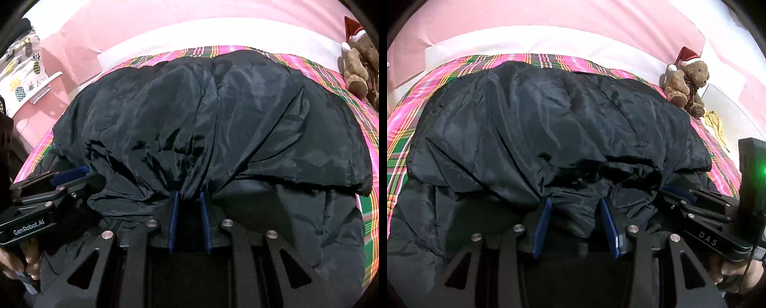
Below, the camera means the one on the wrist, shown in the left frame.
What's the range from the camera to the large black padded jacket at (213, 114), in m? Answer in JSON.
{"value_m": 0.119}

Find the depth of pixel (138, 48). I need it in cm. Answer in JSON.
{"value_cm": 57.5}

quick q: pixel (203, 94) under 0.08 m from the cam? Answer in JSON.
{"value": false}

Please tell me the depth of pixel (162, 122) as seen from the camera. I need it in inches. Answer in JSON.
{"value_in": 5.1}

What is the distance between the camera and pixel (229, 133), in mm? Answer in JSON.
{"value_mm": 115}

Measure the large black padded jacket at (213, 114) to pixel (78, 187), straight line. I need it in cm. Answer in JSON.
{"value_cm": 13.9}

